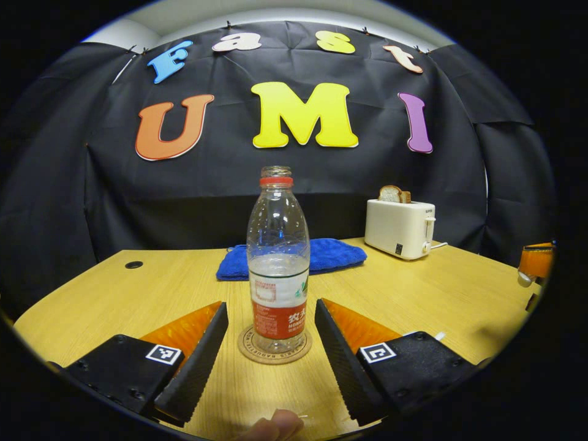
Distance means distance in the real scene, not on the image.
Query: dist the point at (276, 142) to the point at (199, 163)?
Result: 23 cm
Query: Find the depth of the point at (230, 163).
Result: 51 cm
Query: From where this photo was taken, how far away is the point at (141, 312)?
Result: 20 cm
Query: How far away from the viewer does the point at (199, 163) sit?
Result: 49 cm
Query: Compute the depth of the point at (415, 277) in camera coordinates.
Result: 33 cm
